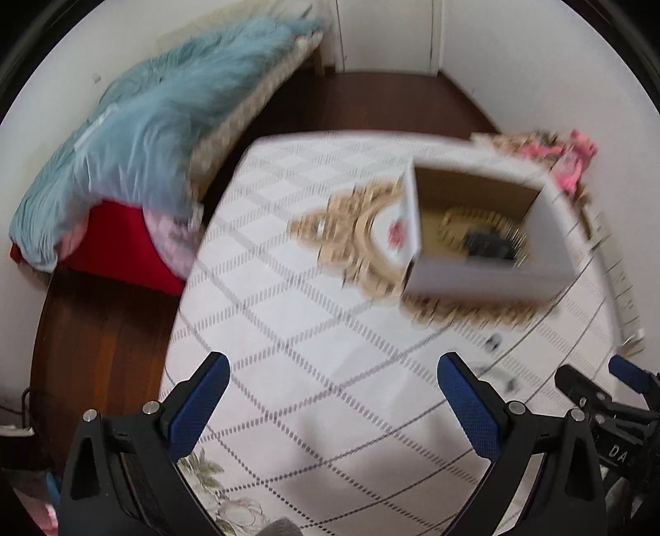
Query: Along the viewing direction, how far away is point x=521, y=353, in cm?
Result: 19.7 centimeters.
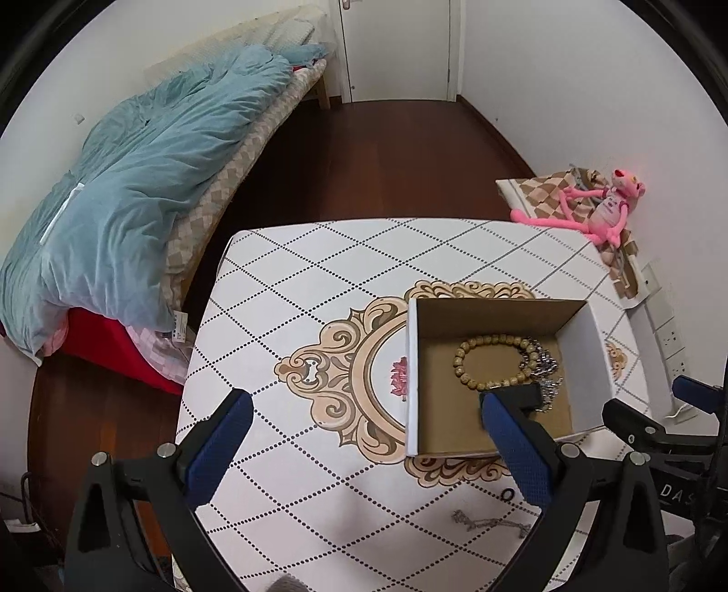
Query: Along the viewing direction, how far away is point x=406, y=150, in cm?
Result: 129.9 centimeters.
